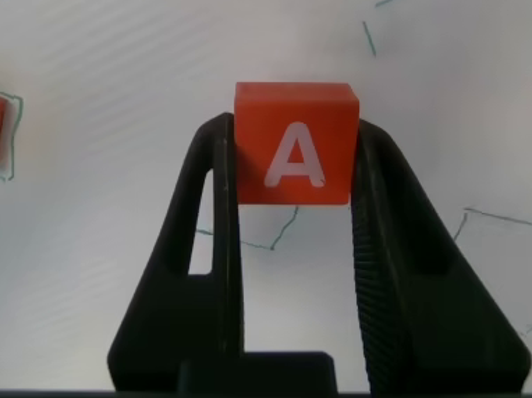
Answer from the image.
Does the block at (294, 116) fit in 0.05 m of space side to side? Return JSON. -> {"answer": true}
